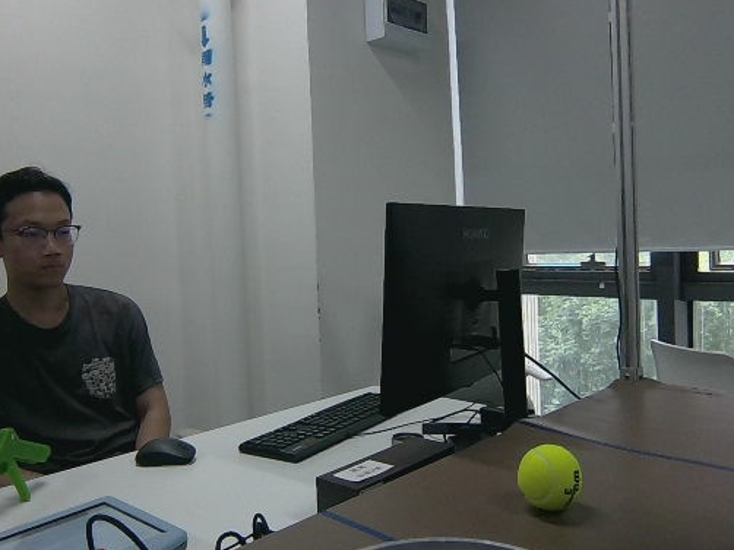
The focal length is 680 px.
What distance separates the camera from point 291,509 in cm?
100.2

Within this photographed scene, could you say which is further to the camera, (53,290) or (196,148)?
(196,148)

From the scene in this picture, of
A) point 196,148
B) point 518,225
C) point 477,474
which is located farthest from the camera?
point 196,148

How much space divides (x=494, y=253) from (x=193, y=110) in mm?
1746

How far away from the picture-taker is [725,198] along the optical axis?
2.252 metres

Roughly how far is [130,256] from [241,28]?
943 mm

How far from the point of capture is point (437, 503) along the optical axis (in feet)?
2.480

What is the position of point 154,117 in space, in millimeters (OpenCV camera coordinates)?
(-802, -594, 2576)

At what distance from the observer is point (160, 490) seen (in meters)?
1.107

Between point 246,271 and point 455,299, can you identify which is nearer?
point 455,299

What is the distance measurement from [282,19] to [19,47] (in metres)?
0.875

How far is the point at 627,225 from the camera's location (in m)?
1.259

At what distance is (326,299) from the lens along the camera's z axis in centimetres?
239.0

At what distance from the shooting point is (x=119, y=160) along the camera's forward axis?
2488 millimetres

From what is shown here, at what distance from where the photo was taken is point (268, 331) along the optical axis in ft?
8.250

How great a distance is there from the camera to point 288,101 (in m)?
2.404

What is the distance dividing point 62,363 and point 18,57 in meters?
1.221

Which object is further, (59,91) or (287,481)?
(59,91)

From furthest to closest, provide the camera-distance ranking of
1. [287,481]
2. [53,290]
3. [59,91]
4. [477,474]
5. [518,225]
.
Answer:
[59,91] → [53,290] → [518,225] → [287,481] → [477,474]

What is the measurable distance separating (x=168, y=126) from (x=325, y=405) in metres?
1.506

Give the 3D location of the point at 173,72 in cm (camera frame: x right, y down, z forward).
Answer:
(-74.6, -78.1, 262.4)

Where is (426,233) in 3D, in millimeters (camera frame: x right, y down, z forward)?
(92, -65, 1050)

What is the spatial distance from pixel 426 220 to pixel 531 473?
1.474 ft
